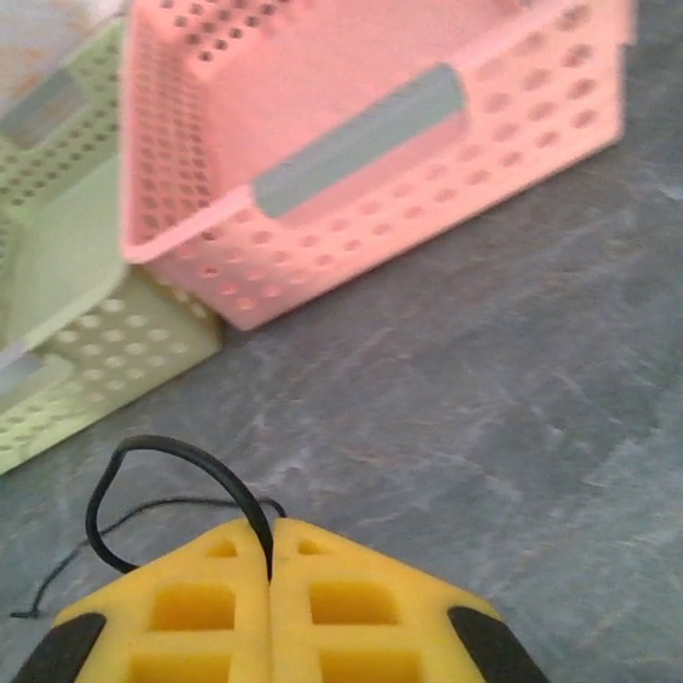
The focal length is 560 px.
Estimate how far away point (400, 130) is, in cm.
19.0
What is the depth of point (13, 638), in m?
0.29
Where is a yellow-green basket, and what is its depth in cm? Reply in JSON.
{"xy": [73, 335], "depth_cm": 25.6}
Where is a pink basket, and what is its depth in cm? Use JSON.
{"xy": [308, 93], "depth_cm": 36.5}
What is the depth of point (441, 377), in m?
0.23
